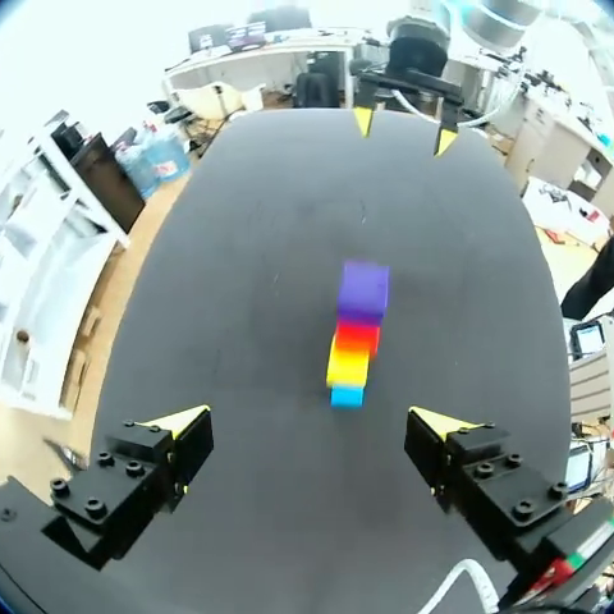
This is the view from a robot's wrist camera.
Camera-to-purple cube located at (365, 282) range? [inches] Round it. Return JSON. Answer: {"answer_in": 8}
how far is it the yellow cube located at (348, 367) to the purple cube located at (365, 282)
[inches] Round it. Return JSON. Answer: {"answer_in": 3}
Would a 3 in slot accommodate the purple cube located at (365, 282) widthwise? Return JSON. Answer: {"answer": true}
